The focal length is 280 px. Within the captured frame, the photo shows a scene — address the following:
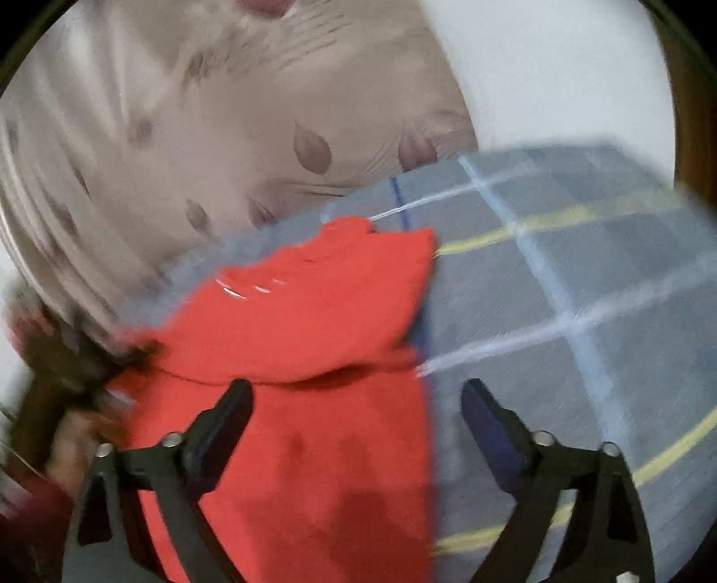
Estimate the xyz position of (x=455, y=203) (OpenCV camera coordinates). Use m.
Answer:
(0.110, -0.112, 0.280)

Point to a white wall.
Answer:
(560, 76)

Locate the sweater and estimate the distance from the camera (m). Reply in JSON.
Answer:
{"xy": [305, 314], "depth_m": 0.234}

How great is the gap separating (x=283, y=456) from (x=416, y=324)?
0.418ft

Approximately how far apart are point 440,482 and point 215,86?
0.491 metres

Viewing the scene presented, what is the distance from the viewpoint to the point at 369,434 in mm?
143

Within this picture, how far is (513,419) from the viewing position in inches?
2.98

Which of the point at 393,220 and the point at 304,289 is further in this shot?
the point at 393,220

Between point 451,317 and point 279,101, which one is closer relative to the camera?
point 451,317

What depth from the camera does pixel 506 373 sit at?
13.9 cm

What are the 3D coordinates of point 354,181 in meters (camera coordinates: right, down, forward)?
(-0.004, -0.189, 0.397)

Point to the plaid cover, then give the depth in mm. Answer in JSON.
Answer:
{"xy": [560, 292], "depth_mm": 155}

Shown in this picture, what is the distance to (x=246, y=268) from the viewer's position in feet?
1.226

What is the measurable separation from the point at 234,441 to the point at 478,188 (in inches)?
12.93

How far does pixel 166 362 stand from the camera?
28.3cm

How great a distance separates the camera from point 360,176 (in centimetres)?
39.0

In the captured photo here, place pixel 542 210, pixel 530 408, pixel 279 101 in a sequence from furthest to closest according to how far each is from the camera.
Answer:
pixel 279 101 → pixel 542 210 → pixel 530 408

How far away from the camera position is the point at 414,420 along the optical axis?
13.8 cm

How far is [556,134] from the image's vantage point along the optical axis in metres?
0.285

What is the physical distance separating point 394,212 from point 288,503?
1.018ft
